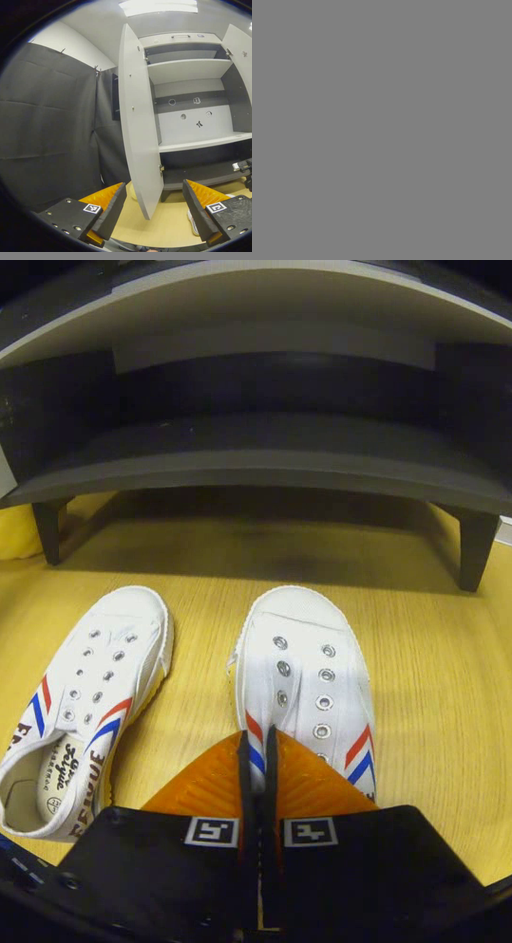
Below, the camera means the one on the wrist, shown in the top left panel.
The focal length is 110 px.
**Question:** Taking 200 mm as the threshold, is the cabinet at pixel (x=203, y=143) beyond it from the camera? Return JSON.
**Answer:** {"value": true}

**Question:** From this vantage point, how far off is point (x=98, y=123) in millimeters? Return JSON.
**Answer:** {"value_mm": 996}

**Question:** closer one? point (x=199, y=82) / point (x=107, y=78)
Return JSON.
**Answer:** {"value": "point (x=199, y=82)"}

**Question:** What's the depth of point (x=106, y=83) in this frame in millimeters? Return JSON.
**Answer:** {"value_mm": 1025}

